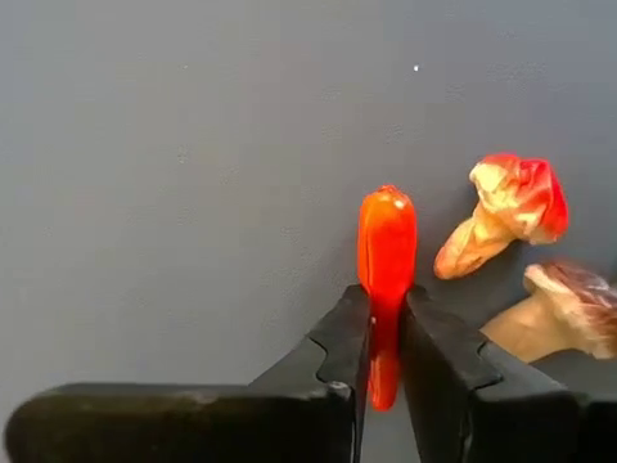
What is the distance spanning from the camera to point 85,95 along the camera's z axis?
0.119 m

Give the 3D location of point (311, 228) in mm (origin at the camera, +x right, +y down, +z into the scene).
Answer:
(1, -1, 112)

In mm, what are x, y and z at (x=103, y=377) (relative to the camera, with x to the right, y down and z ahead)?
(-55, 39, 116)

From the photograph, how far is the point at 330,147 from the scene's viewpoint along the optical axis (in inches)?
4.41

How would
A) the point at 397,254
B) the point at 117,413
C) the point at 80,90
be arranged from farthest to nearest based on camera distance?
the point at 80,90 → the point at 397,254 → the point at 117,413

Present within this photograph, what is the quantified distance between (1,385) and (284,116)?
0.105 meters

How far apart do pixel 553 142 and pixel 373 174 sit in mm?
49

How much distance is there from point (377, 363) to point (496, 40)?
9.1cm

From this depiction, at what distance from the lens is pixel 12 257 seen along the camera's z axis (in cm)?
11.9

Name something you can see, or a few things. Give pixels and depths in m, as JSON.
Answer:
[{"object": "brown-capped toy mushroom", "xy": [567, 313], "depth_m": 0.084}, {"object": "red-capped cream toy mushroom", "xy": [509, 211], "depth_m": 0.087}, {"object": "slim glossy red toy pepper", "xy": [386, 257], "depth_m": 0.097}]

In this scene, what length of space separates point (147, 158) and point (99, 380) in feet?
0.200

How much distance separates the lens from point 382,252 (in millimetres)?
97

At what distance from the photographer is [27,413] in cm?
3.7

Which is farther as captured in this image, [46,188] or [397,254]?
[46,188]

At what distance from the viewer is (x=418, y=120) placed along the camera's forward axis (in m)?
0.110

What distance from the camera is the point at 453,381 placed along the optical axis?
0.062 meters

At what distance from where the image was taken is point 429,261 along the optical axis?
0.109 metres
